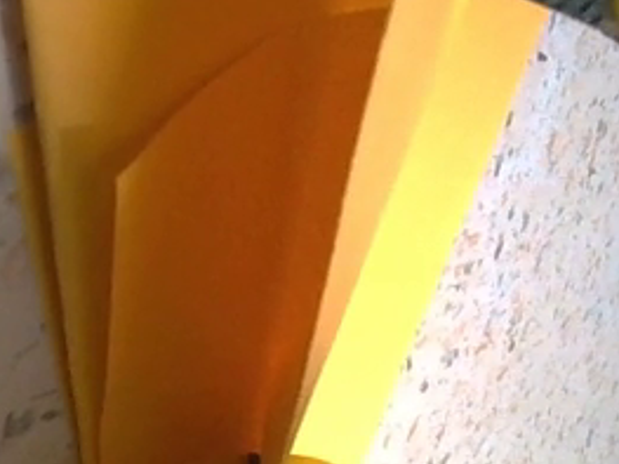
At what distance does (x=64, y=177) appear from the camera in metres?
0.063

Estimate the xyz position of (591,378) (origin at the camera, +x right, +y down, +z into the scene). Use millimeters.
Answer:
(69, 35, 231)

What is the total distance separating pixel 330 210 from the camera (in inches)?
2.87

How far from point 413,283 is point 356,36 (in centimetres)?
6.2

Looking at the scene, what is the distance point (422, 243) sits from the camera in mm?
121

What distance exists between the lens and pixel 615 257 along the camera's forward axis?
21.7cm

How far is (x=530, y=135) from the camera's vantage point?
14.5cm

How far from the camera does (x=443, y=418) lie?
150 mm

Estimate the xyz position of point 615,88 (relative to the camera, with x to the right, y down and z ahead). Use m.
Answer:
(0.058, -0.028, 0.177)

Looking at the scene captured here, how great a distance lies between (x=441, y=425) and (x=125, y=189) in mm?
95

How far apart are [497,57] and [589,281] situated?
9.4 centimetres

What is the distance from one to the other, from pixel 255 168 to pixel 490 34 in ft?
0.184

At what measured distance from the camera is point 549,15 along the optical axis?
0.449 ft

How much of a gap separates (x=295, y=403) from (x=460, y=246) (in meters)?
0.060

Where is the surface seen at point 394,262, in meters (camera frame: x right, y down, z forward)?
(0.010, 0.004, 0.115)

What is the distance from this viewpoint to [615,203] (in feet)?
0.659

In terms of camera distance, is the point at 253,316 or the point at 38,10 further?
the point at 253,316

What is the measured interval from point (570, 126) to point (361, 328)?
0.068 m

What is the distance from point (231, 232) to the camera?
74 millimetres
